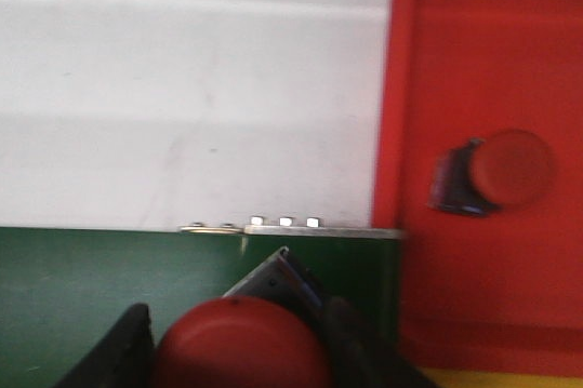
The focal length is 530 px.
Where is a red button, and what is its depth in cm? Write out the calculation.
Location: (512, 166)
Edge pixels: (512, 130), (512, 204)
Span in pixels = 204 - 130 = 74 px
Physical span ~ 3.5 cm
Depth = focal length * physical span / span in pixels = 530 * 3.5 / 74 = 25.1 cm
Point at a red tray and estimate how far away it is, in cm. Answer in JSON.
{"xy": [486, 48], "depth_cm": 33.5}
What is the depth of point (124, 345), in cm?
9.2
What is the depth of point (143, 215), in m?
0.333
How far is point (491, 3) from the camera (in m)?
0.338
